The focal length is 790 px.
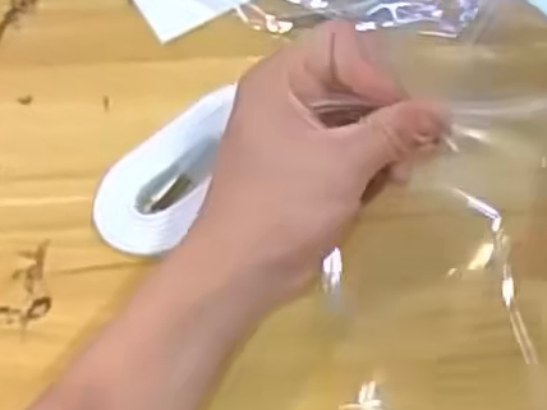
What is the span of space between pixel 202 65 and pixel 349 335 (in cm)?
17.8

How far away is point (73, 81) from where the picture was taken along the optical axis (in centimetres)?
48.2

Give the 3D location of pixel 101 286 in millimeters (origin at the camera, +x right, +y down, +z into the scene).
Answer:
(-78, 41, 425)

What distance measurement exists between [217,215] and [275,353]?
8.1 cm

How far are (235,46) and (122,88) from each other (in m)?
0.064

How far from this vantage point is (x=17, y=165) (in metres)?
0.464

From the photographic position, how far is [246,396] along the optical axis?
38.4 centimetres

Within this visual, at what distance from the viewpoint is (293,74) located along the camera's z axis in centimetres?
35.3

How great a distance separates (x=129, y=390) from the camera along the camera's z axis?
1.114ft

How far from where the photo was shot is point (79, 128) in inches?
18.37

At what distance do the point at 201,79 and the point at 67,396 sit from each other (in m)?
0.192

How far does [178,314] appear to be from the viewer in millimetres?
342

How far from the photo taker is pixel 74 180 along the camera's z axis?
0.451 metres

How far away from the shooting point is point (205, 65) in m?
0.468

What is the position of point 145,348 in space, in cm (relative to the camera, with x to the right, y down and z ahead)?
(-4.7, 5.8, 34.2)

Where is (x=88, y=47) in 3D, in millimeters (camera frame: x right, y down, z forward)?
(-95, -86, 491)
